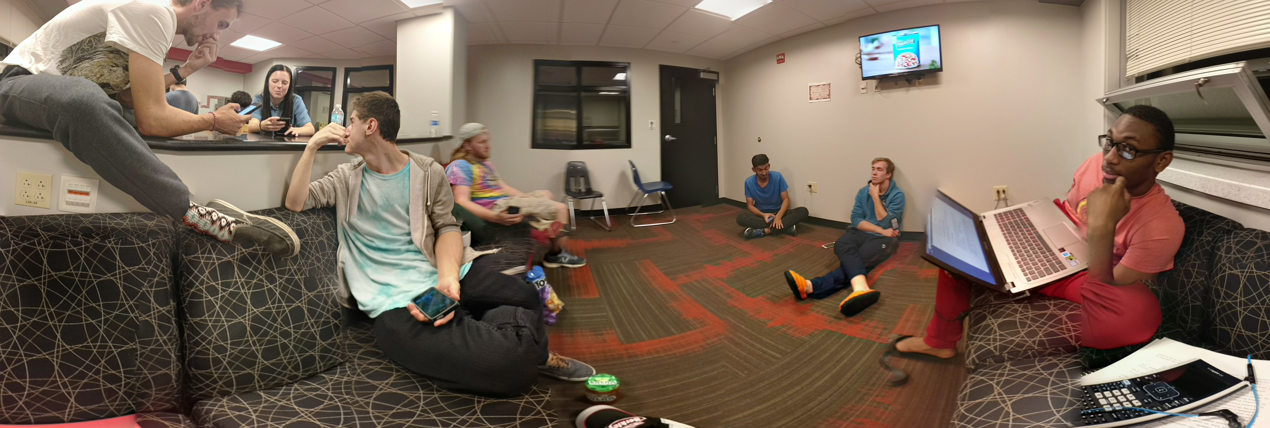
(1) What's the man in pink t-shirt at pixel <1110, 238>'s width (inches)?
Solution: about 16.2 inches
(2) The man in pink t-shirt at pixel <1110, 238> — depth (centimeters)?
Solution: about 130.4 centimeters
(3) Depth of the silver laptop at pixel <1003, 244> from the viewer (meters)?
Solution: about 1.325 meters
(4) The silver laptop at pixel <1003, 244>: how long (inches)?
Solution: about 17.2 inches
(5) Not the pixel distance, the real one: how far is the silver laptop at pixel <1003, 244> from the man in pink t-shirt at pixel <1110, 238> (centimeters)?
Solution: about 26.7 centimeters
